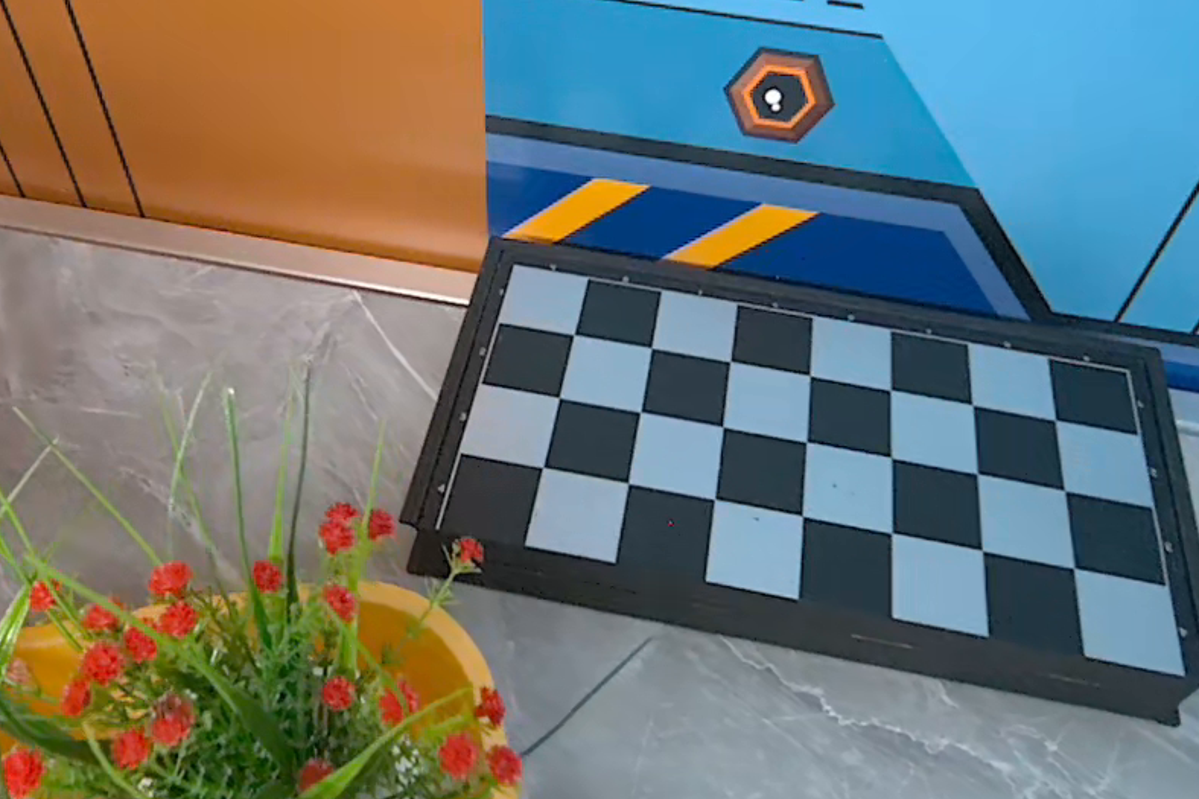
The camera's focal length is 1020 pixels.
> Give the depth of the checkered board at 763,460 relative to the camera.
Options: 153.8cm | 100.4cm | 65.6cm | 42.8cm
42.8cm
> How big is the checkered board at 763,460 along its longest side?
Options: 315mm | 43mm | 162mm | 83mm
315mm
